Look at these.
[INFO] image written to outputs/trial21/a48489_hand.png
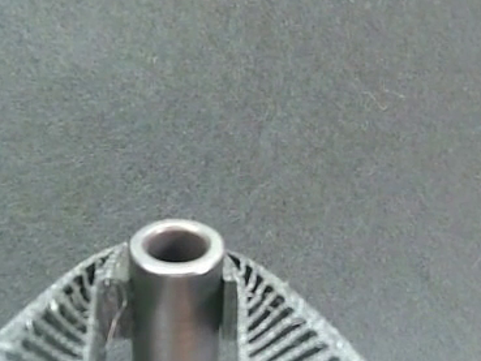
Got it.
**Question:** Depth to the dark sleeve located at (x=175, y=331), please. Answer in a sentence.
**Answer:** Judging by eye, the dark sleeve located at (x=175, y=331) is 12 cm from the camera.

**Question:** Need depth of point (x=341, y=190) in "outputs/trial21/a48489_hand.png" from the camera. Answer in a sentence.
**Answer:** The picture puts point (x=341, y=190) in "outputs/trial21/a48489_hand.png" at a depth of 28 cm.

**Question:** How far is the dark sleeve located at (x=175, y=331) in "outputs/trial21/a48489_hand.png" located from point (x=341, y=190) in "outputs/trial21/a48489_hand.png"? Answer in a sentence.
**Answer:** A string stretched from the dark sleeve located at (x=175, y=331) in "outputs/trial21/a48489_hand.png" to point (x=341, y=190) in "outputs/trial21/a48489_hand.png" would measure 18 cm.

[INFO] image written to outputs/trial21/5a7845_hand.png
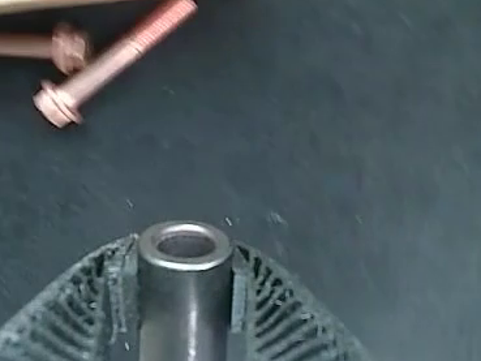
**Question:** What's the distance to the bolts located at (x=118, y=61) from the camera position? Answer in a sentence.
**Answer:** The bolts located at (x=118, y=61) are at a depth of 24 cm.

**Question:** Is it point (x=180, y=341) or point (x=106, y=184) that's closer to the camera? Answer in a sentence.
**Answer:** Of point (x=180, y=341) and point (x=106, y=184), nearest the camera position is point (x=180, y=341).

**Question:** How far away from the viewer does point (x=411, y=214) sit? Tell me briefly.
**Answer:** Point (x=411, y=214) is at a depth of 26 cm.

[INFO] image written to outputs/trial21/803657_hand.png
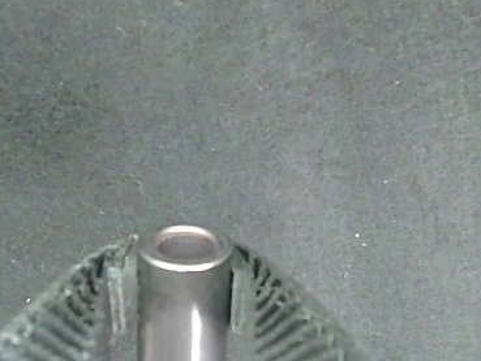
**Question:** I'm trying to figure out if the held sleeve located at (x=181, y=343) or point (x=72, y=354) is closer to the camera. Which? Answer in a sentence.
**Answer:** Of the held sleeve located at (x=181, y=343) and point (x=72, y=354), nearest the camera position is point (x=72, y=354).

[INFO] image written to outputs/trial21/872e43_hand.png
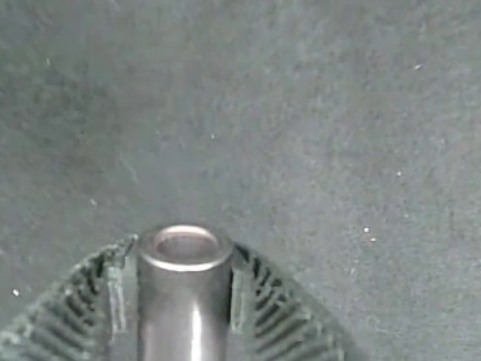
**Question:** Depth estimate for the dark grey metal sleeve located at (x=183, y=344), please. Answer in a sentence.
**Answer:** The z-distance from the camera to the dark grey metal sleeve located at (x=183, y=344) is 12 cm.

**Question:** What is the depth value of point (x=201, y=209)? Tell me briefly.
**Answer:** Point (x=201, y=209) is at a depth of 18 cm.

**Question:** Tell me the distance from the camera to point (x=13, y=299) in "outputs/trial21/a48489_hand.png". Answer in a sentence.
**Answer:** Seen from the camera, point (x=13, y=299) in "outputs/trial21/a48489_hand.png" lies at a depth of 20 cm.

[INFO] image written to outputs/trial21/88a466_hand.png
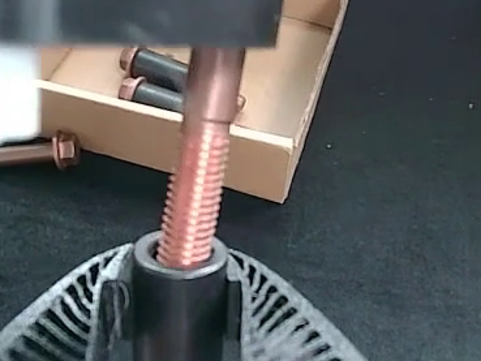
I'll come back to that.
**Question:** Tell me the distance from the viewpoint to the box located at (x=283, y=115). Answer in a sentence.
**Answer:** The range from the camera to the box located at (x=283, y=115) is 33 cm.

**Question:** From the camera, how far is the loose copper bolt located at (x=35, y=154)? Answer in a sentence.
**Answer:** The depth of the loose copper bolt located at (x=35, y=154) is 29 cm.

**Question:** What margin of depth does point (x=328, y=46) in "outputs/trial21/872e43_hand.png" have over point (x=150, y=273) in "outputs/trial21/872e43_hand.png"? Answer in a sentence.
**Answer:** Subtracting the depth of point (x=150, y=273) in "outputs/trial21/872e43_hand.png" from that of point (x=328, y=46) in "outputs/trial21/872e43_hand.png" gives 5 cm.

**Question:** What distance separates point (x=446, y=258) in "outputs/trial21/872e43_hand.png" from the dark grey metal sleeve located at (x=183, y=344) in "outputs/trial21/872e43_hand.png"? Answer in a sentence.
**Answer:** A straight line from point (x=446, y=258) in "outputs/trial21/872e43_hand.png" to the dark grey metal sleeve located at (x=183, y=344) in "outputs/trial21/872e43_hand.png" would be 10 cm long.

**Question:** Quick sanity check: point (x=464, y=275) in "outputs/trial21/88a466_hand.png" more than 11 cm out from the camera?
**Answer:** Yes.

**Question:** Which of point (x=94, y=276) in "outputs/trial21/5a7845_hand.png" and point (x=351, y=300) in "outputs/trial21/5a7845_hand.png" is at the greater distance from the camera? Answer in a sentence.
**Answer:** Between point (x=94, y=276) in "outputs/trial21/5a7845_hand.png" and point (x=351, y=300) in "outputs/trial21/5a7845_hand.png", the object deeper in the scene is point (x=351, y=300) in "outputs/trial21/5a7845_hand.png".

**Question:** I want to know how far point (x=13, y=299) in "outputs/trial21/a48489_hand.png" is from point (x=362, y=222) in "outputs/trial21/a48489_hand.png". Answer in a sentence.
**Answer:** The actual distance between point (x=13, y=299) in "outputs/trial21/a48489_hand.png" and point (x=362, y=222) in "outputs/trial21/a48489_hand.png" is close to 16 cm.

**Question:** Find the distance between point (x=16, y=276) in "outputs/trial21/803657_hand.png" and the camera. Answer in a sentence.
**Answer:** Looking through the camera, point (x=16, y=276) in "outputs/trial21/803657_hand.png" is about 20 cm away.

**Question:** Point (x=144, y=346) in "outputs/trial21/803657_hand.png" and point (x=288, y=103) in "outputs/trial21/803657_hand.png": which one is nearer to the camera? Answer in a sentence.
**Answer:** Looking at point (x=144, y=346) in "outputs/trial21/803657_hand.png" and point (x=288, y=103) in "outputs/trial21/803657_hand.png", the camera sits closer to point (x=144, y=346) in "outputs/trial21/803657_hand.png".

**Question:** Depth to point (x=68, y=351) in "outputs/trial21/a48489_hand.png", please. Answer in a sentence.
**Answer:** The z-distance from the camera to point (x=68, y=351) in "outputs/trial21/a48489_hand.png" is 9 cm.

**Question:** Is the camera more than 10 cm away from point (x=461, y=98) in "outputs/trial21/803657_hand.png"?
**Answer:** Yes.

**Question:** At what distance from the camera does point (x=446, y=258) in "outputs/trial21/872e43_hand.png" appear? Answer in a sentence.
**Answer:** The estimated depth of point (x=446, y=258) in "outputs/trial21/872e43_hand.png" from the camera is 19 cm.

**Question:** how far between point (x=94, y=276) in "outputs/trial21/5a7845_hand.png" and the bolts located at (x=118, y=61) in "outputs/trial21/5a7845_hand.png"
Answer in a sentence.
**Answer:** A string stretched from point (x=94, y=276) in "outputs/trial21/5a7845_hand.png" to the bolts located at (x=118, y=61) in "outputs/trial21/5a7845_hand.png" would measure 14 cm.

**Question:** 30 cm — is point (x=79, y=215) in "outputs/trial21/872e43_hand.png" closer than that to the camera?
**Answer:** Yes.

